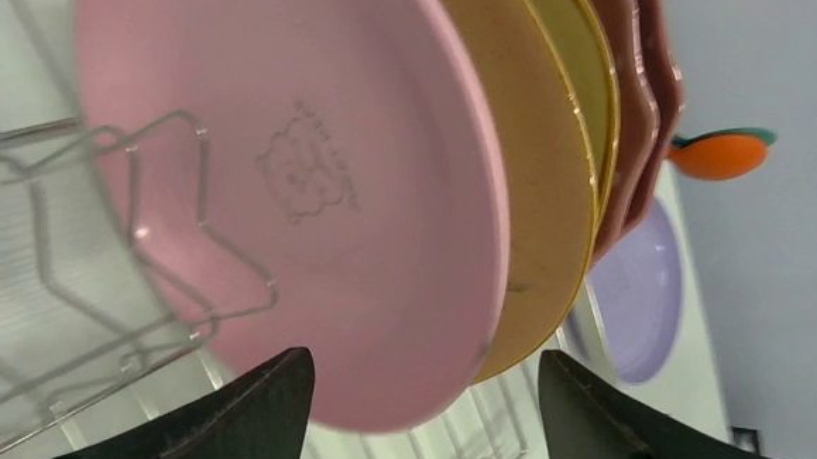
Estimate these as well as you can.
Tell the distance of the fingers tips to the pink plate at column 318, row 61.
Roughly 85 mm.
